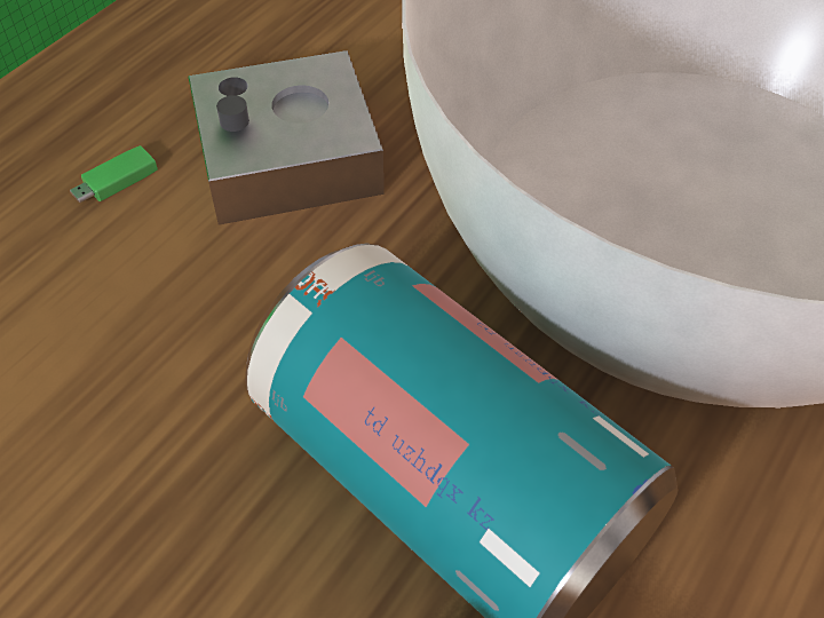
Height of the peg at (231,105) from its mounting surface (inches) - 0.3 inches
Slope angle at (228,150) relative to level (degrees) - 0 degrees
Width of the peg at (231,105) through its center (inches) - 0.5 inches
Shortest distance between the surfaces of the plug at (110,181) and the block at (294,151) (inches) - 0.8 inches
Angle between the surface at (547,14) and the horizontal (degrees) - 68 degrees
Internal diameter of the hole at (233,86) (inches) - 0.5 inches
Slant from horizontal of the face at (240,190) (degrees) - 90 degrees
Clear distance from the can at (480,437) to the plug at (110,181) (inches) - 4.9 inches
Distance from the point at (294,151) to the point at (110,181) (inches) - 3.1 inches
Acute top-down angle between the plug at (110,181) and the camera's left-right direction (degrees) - 41 degrees
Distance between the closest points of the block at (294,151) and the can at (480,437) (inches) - 2.6 inches
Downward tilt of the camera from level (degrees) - 53 degrees
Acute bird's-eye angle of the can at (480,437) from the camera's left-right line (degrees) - 44 degrees
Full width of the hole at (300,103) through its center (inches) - 0.9 inches
